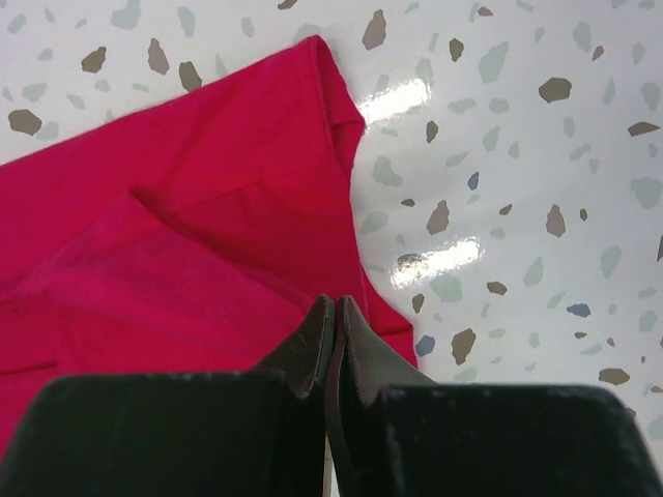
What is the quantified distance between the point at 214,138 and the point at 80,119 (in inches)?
3.50

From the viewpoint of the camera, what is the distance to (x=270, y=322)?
0.269 m

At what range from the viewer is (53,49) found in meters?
0.249

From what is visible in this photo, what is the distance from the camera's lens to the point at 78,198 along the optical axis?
265mm

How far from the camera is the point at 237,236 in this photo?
267 millimetres

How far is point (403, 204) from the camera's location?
26.1 centimetres

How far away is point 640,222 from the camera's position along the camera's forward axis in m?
0.258

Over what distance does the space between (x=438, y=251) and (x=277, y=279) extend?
0.353 ft

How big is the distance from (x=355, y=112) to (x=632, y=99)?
167mm

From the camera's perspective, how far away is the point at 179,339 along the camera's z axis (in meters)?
0.280

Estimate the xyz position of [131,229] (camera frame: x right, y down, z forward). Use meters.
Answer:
(-0.136, -0.017, 0.264)

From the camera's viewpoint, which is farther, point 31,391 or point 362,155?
point 31,391

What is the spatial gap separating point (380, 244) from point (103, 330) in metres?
0.203

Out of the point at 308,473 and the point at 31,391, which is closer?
the point at 308,473

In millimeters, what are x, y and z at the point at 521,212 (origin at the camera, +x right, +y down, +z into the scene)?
(116, -27, 259)

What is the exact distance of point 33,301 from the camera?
0.922ft

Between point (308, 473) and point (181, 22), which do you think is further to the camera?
point (181, 22)

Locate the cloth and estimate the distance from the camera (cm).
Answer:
(188,239), 26.4 cm
